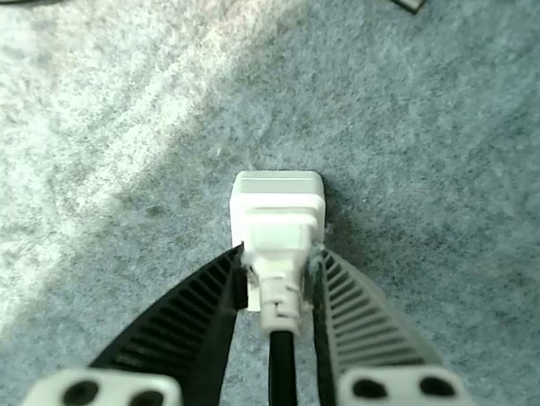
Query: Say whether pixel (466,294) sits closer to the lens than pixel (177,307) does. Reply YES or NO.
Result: NO
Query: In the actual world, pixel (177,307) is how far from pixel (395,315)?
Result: ~53 millimetres
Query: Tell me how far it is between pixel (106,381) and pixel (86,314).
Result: ~129 millimetres
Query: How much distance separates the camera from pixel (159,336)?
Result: ~91 millimetres
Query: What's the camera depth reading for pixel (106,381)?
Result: ~74 millimetres
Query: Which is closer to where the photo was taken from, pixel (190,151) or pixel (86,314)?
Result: Pixel (190,151)
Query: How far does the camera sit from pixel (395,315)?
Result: ~95 millimetres
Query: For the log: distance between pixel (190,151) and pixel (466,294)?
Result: ~130 millimetres
